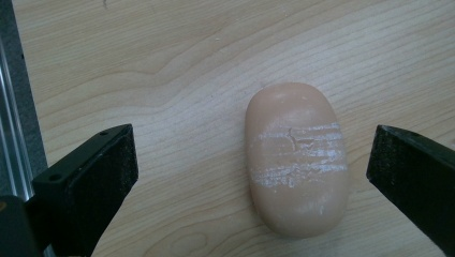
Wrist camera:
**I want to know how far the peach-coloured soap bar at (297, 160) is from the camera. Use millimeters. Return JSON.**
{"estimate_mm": 129}

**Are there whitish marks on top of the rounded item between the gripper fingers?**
Yes, there are.

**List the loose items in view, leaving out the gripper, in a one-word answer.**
Soap

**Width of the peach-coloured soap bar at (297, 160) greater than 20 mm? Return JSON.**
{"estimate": true}

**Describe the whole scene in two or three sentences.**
A rounded, peach-coloured bar that looks like soap lies on a pale surface with a wood grain, and it has whitish scuffs across its top. Black gripper fingers reach in from the left and right sides. A dark, textured surface with a shiny strip shows along the left edge.

